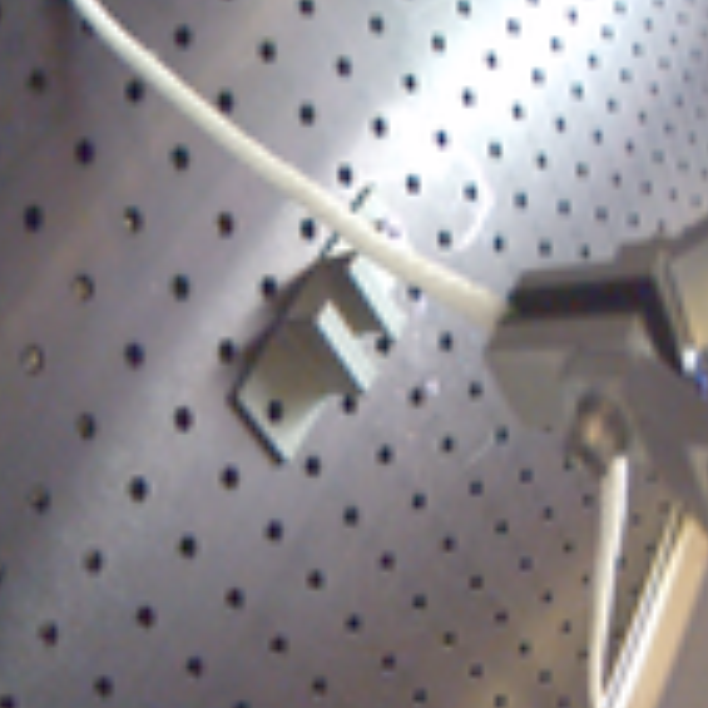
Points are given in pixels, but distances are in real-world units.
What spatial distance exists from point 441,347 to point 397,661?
4.21 inches

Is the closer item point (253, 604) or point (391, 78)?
point (253, 604)

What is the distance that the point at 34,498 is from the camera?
0.207 metres

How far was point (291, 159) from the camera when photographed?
0.814 ft

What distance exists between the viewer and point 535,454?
324 mm

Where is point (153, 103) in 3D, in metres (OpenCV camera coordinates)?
(-0.071, -0.066, 0.218)

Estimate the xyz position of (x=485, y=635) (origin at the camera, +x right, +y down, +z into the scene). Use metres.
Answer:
(0.064, 0.104, 0.307)

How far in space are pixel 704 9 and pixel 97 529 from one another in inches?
19.10

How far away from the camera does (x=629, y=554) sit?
1.224 feet

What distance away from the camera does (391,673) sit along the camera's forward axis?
27.8 cm

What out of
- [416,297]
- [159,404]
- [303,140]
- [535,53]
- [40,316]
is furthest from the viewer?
[535,53]

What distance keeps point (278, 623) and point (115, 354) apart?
0.328 ft

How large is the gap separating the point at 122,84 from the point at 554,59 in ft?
0.749

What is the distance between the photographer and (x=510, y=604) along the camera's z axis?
0.317 m

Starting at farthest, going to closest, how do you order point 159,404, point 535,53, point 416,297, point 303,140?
point 535,53 → point 416,297 → point 303,140 → point 159,404

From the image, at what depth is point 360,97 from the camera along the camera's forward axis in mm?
265

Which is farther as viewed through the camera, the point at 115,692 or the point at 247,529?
the point at 247,529

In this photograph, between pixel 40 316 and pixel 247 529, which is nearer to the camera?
pixel 40 316

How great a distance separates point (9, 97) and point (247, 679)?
181mm

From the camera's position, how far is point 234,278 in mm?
237

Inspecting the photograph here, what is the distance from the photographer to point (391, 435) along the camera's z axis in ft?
0.904

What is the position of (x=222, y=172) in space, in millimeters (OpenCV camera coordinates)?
(-48, -49, 233)

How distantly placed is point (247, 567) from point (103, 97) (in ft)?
0.453
